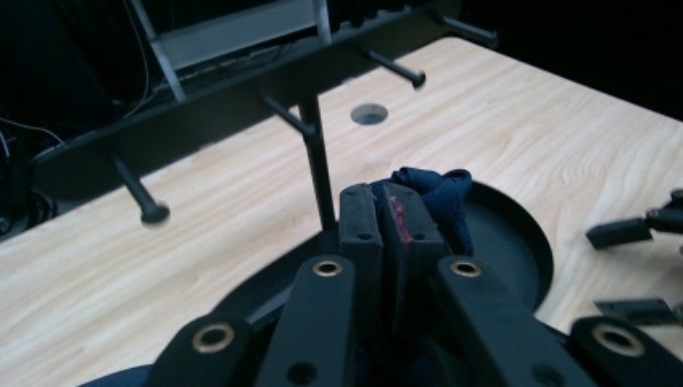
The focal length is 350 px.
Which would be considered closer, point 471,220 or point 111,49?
point 471,220

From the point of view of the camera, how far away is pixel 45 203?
1.337 m

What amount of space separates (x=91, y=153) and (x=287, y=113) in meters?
0.075

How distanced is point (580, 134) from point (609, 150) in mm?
35

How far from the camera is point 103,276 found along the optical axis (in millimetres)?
325

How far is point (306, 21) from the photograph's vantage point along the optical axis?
5.495ft

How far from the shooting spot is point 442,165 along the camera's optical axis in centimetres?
38.6

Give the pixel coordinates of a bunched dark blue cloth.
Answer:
[442, 192]

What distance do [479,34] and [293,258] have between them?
0.210 metres

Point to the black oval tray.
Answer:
(529, 242)

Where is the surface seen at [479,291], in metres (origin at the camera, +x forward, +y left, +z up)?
(0.064, -0.025, -0.018)

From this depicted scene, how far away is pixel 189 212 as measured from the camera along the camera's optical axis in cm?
37.1

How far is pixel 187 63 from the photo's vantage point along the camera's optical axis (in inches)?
58.95

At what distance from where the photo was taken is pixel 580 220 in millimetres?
322

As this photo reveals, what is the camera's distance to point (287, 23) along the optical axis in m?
1.625

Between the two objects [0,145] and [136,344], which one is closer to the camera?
[136,344]

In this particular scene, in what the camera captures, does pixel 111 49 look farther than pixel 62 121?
Yes

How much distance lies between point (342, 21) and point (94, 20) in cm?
133.5

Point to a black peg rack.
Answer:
[319, 162]

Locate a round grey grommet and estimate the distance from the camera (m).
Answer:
[369, 115], 0.461 m

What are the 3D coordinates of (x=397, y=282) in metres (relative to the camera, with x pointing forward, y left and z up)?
(0.081, -0.013, -0.021)
